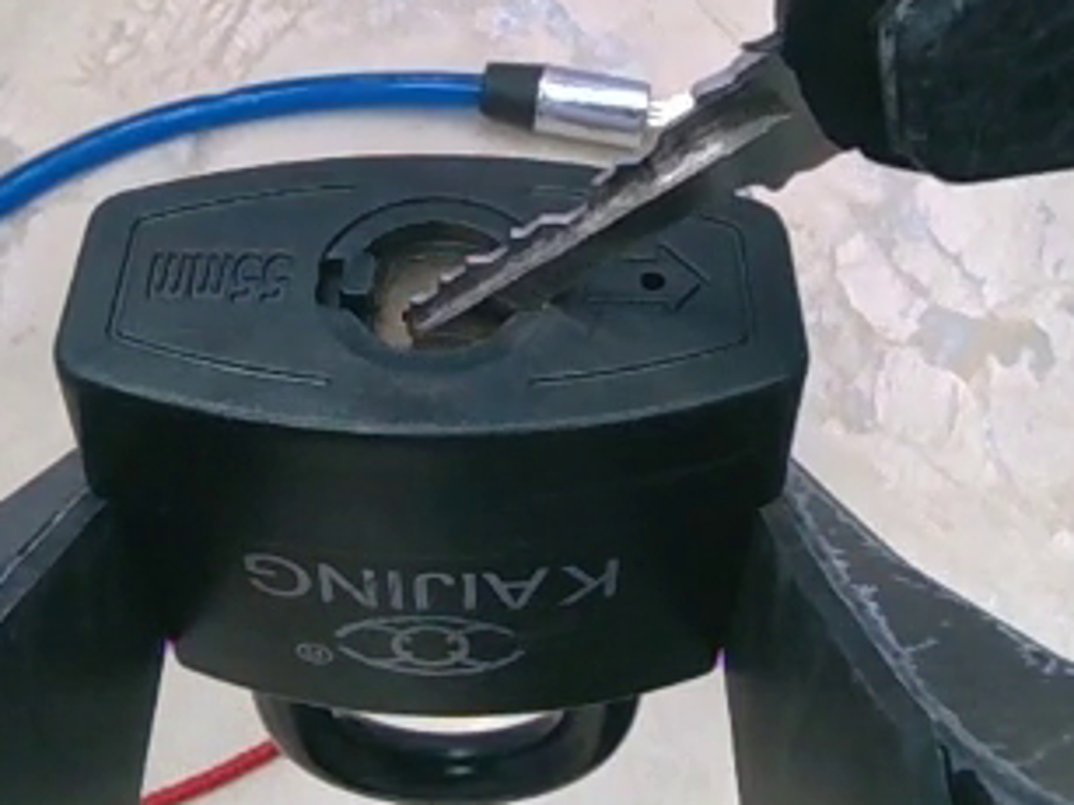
**Question:** Quick one: tapping the black padlock at (x=435, y=519) to move it nearer the small key at (x=746, y=138). right or left side, as seen in the image?
1: left
2: right
**Answer:** 1

**Question:** Suppose something hits the small key at (x=746, y=138) on the side next to the black padlock at (x=435, y=519). Does the small key at (x=746, y=138) move left or right in the image?
1: right
2: left
**Answer:** 1

**Question:** If this photo were flipped upside down, would the black padlock at (x=435, y=519) appear below the small key at (x=746, y=138)?
1: yes
2: no
**Answer:** 2

